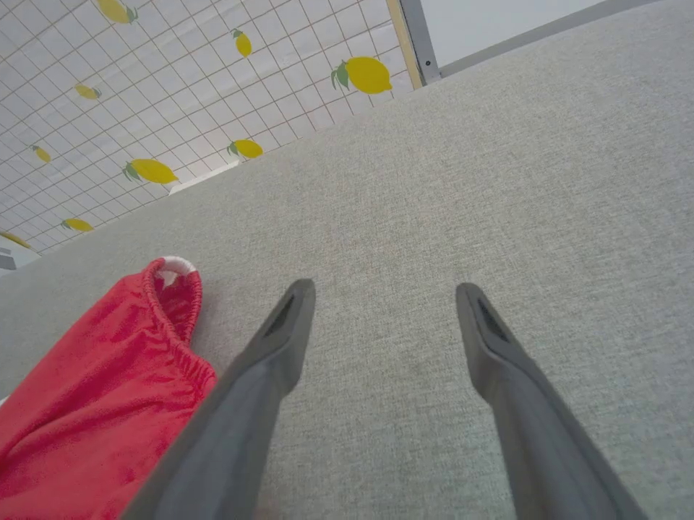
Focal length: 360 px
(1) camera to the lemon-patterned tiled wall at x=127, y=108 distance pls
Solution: 80.5 cm.
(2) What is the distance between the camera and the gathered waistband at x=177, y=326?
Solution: 20.7 cm.
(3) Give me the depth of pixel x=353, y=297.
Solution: 18.4 cm.
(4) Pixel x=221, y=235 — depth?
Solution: 27.7 cm.
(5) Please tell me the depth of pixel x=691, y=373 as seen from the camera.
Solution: 10.8 cm.
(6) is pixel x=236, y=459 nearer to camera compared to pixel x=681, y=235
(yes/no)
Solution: Yes.
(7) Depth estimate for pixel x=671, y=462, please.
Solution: 9.8 cm.
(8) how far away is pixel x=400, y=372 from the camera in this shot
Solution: 15.0 cm.
